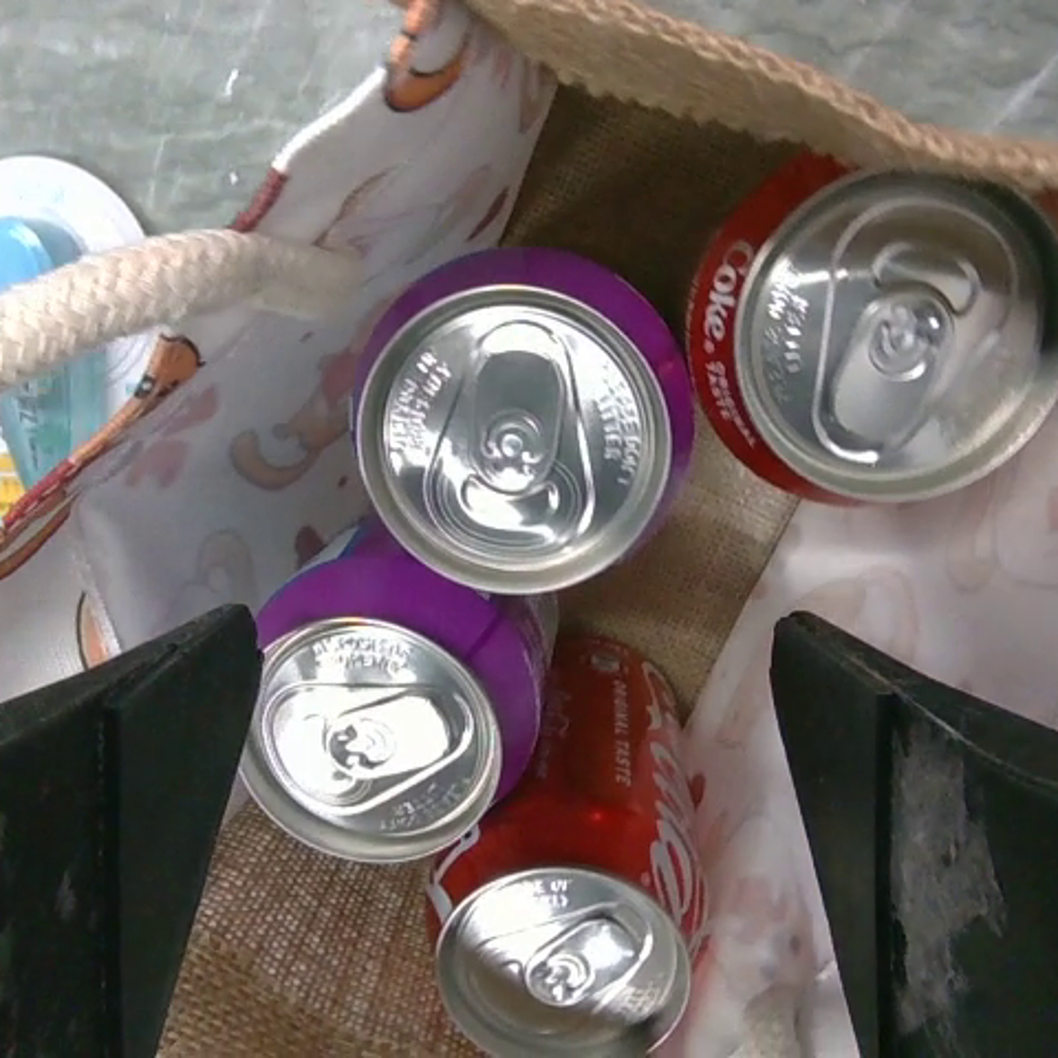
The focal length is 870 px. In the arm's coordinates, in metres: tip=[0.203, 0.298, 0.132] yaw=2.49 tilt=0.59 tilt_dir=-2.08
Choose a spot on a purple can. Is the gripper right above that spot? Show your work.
Purple can: pixel (395, 721)
Spot straight below the gripper: (533, 607)
Offset right in the image ≈ -0.026 m
Offset up in the image ≈ -0.025 m
Image right, in the arm's axes = (cos(yaw), sin(yaw)) = (cos(2.49), sin(2.49)) = (-0.795, 0.606)
Image up, in the arm's axes = (-sin(yaw), cos(yaw)) = (-0.606, -0.795)
Move = offset right × image right + offset up × image up = -0.026 × (-0.795, 0.606) + (-0.025) × (-0.606, -0.795) = (0.036, 0.004) m
Target = tip + move = (0.203, 0.298) + (0.036, 0.004) = (0.239, 0.302) m
Length of the move = √(0.036² + 0.004²) = 0.036 m
Lined up (within 0.02 m)? 0.036 ≥ 0.02, so no
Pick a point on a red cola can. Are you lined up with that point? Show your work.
Red cola can: pixel (567, 904)
Spot straight below the gripper: (533, 607)
Offset right in the image ≈ 0.008 m
Offset up in the image ≈ -0.066 m
Image right, in the arm's axes = (cos(yaw), sin(yaw)) = (cos(2.49), sin(2.49)) = (-0.795, 0.606)
Image up, in the arm's axes = (-sin(yaw), cos(yaw)) = (-0.606, -0.795)
Move = offset right × image right + offset up × image up = 0.008 × (-0.795, 0.606) + (-0.066) × (-0.606, -0.795) = (0.034, 0.057) m
Target = tip + move = (0.203, 0.298) + (0.034, 0.057) = (0.237, 0.355) m
Length of the move = √(0.034² + 0.057²) = 0.066 m
Lined up (within 0.02 m)? 0.066 ≥ 0.02, so no
